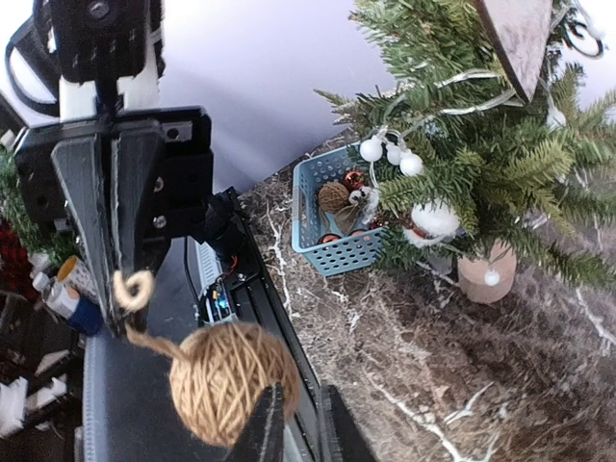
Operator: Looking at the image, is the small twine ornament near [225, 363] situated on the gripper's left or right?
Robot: left
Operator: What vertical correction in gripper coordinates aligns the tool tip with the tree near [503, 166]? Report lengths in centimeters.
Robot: up: 4.9
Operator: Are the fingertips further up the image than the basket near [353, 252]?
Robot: no
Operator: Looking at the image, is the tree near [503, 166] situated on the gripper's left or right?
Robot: right
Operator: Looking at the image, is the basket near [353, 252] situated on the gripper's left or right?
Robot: right
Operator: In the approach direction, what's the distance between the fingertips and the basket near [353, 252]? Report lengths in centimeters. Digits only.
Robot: 33.8
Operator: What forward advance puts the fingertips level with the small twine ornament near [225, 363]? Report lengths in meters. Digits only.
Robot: 0.011
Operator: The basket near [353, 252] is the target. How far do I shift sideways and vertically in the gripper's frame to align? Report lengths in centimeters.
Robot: right: 7.5, then down: 13.7
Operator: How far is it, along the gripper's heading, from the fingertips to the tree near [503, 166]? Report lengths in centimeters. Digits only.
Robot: 11.2
